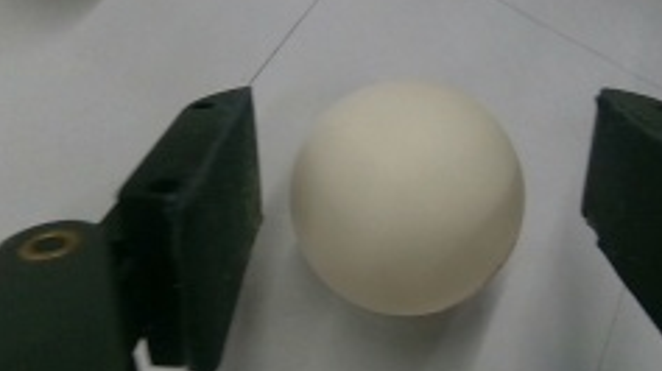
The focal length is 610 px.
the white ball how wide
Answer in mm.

approximately 37 millimeters

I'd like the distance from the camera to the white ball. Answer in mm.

approximately 88 millimeters

